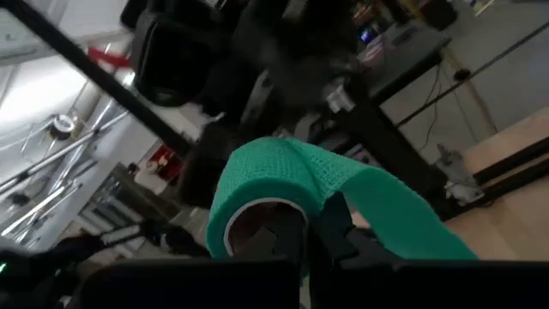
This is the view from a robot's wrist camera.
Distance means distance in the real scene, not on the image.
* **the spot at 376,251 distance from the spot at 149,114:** 64.3 centimeters
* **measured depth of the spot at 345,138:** 102.8 centimeters
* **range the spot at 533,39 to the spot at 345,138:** 209.2 centimeters
